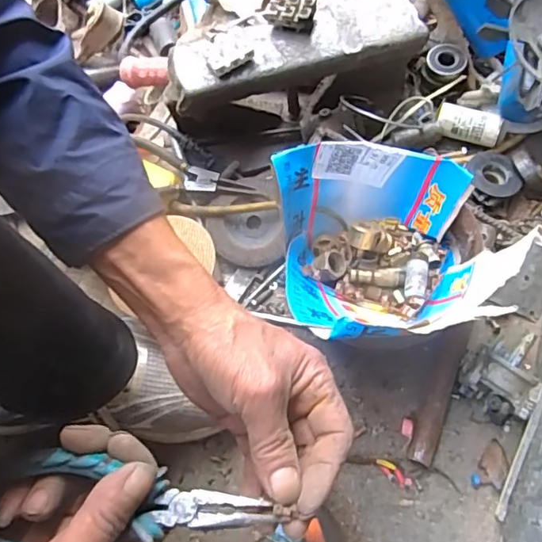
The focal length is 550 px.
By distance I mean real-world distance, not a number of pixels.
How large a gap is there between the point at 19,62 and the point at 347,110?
33.9 cm

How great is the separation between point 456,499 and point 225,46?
1.490ft

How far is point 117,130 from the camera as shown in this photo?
34.9cm

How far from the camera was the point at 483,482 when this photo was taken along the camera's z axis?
47.6 cm

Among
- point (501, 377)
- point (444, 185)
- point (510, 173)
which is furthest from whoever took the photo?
point (510, 173)

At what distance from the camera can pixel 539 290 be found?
529 mm

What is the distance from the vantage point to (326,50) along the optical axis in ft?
1.71

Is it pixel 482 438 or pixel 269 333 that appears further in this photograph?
pixel 482 438

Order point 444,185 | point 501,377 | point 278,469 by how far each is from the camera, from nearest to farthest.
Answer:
point 278,469
point 501,377
point 444,185

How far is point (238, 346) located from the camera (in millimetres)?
326

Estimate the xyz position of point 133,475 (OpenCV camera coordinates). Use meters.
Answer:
(-0.072, 0.108, 0.305)

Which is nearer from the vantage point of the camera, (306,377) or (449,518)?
(306,377)

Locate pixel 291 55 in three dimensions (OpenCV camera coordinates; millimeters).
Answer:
(20, -210, 526)

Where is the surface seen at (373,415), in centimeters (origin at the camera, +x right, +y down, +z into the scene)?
(9.4, 13.1, 50.9)

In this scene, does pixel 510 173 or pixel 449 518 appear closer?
pixel 449 518

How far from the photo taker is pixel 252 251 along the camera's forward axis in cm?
57.3

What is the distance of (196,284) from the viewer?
0.34m

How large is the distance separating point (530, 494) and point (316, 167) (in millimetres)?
316

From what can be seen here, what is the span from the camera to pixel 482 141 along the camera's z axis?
595mm

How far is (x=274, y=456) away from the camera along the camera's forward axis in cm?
32.3

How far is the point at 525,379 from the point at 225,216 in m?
0.32

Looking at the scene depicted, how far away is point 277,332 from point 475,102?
42.6cm

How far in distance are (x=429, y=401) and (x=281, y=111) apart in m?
0.35
